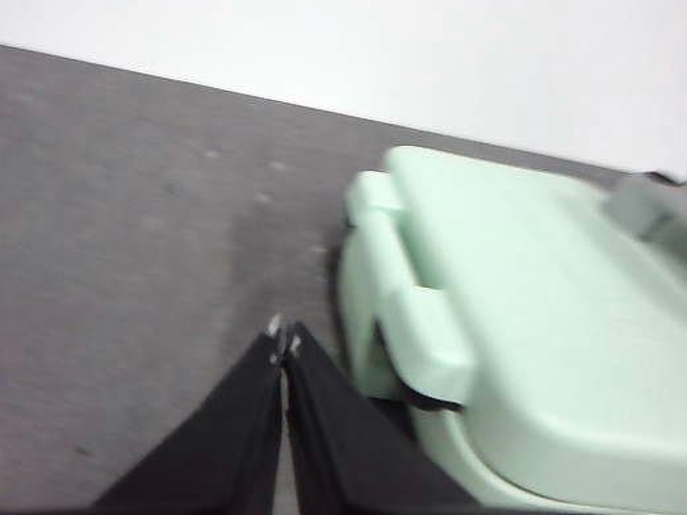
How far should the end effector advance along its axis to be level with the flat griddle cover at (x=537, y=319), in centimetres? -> Looks like 12.0 cm.
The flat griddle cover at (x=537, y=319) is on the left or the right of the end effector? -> Right, that's it.
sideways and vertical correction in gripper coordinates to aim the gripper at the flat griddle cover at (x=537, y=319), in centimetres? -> Shift 10.9 cm right and 6.9 cm down.
